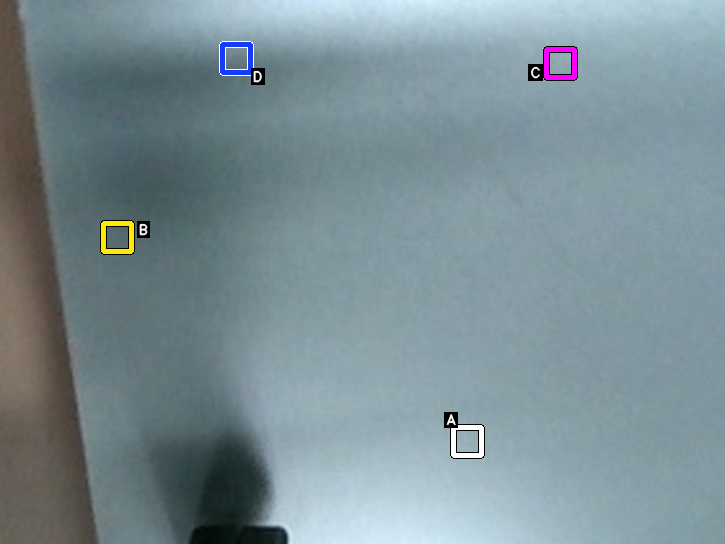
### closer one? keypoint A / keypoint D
keypoint D

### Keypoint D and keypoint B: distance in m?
0.031 m

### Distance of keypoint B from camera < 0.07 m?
no

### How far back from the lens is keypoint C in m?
0.147 m

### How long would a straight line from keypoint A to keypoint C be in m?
0.069 m

